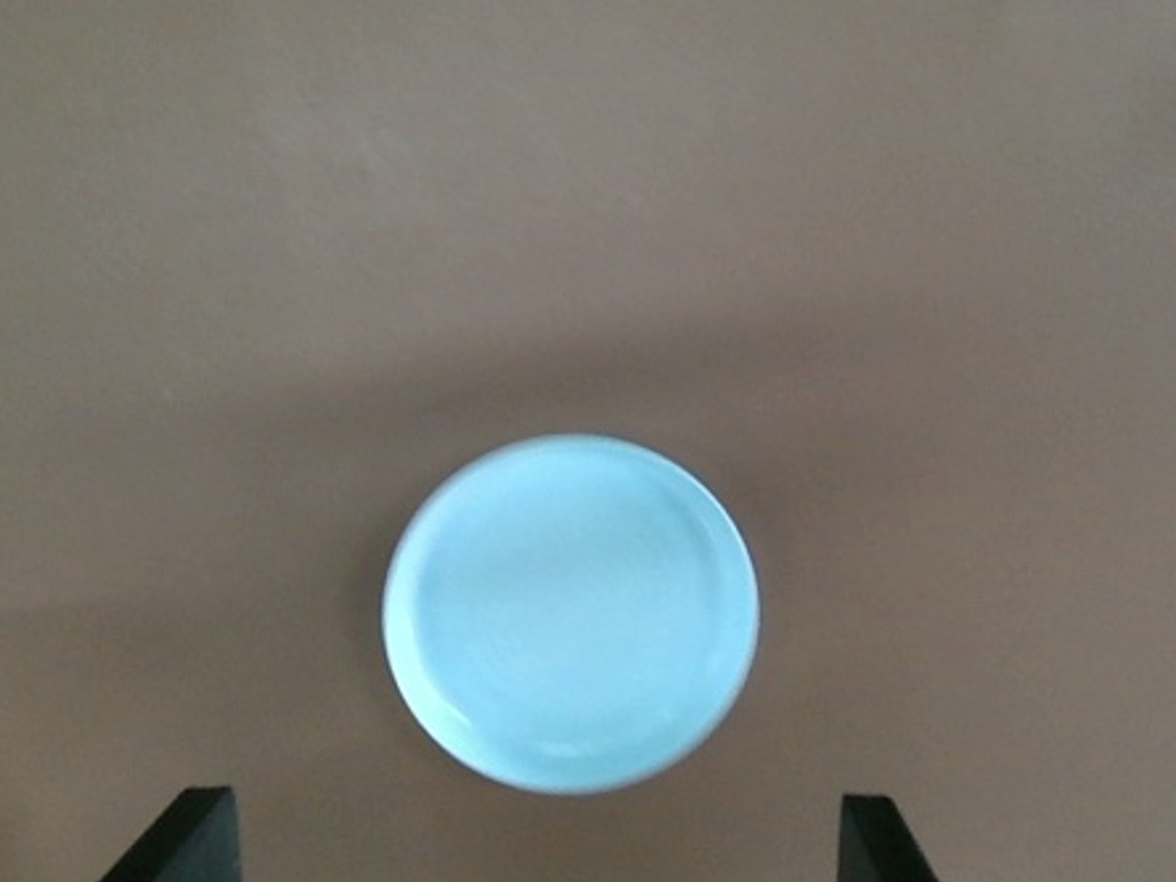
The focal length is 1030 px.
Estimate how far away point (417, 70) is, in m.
0.468
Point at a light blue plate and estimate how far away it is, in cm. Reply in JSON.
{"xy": [570, 586], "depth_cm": 52.1}
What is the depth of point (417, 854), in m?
0.541
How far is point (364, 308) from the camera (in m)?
0.486
